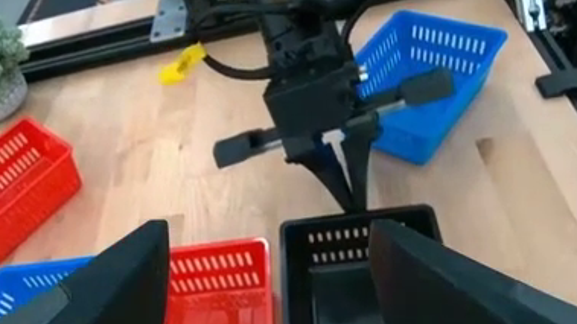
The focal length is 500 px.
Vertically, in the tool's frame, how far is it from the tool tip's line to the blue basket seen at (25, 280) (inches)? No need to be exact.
8 inches down.
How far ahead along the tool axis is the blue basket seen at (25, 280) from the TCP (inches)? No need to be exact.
11 inches.
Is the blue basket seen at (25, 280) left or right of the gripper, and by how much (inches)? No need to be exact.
7 inches to the left.
